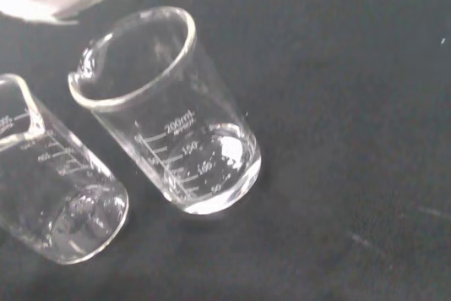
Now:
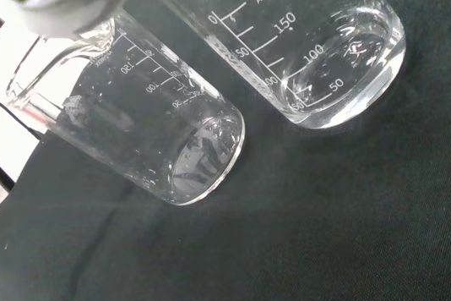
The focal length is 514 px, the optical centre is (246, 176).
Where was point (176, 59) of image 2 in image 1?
[79, 143]
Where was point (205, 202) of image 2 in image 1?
[91, 263]
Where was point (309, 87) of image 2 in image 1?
[197, 187]
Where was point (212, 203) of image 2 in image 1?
[98, 264]
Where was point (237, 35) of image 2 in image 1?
[153, 150]
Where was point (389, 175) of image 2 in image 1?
[250, 258]
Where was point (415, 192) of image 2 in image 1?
[267, 273]
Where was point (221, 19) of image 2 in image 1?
[144, 139]
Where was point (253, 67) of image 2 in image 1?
[159, 170]
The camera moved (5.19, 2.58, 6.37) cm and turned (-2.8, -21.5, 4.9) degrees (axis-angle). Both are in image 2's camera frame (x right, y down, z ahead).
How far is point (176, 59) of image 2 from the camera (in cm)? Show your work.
Match in image 1: (79, 143)
Lens distortion: small
Corrected for the turn = (79, 143) rotated by (2.8, 21.5, -4.9) degrees = (274, 125)
Shift in x = 274 − 176 = 98 px
Pixels from centre = 274 − 246 = 28 px
Depth = (focal length × move right − pixels from centre × move ahead) / shift = (514 × 5.19 − 28 × 6.37) / 98 = (2667.66 − 178.36) / 98 = 2489.3 / 98 = 25.4 cm
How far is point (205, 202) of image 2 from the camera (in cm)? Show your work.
Match in image 1: (91, 263)
Lens distortion: small
Corrected for the turn = (91, 263) rotated by (2.8, 21.5, -4.9) degrees = (295, 239)
Shift in x = 295 − 205 = 90 px
Pixels from centre = 295 − 246 = 49 px
Depth = (focal length × move right − pixels from centre × move ahead) / shift = (514 × 5.19 − 49 × 6.37) / 90 = (2667.66 − 312.13) / 90 = 2355.53 / 90 = 26.2 cm
